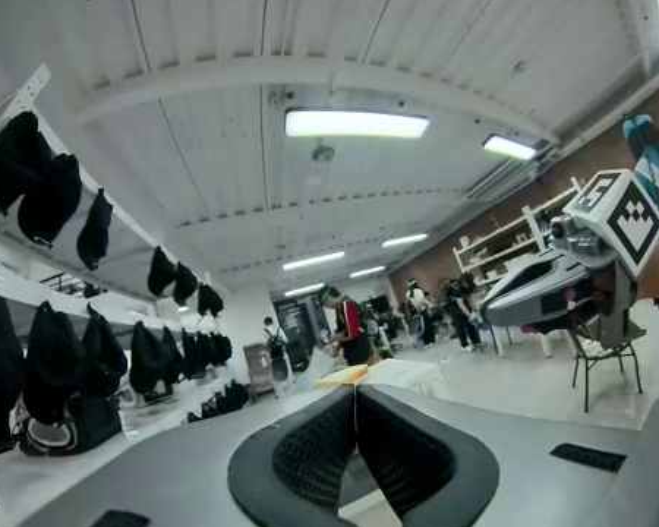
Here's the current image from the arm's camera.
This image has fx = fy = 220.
Which of these two is further from the camera: the spot at (441, 158), the spot at (525, 366)? the spot at (441, 158)
What's nearer the camera in this picture, the spot at (426, 371) or the spot at (298, 113)? the spot at (426, 371)
Work out whether the spot at (498, 155) or the spot at (227, 110) is the more distant one. the spot at (498, 155)
Depth estimate for the spot at (507, 215), please. Roughly is fine. 3.7 metres
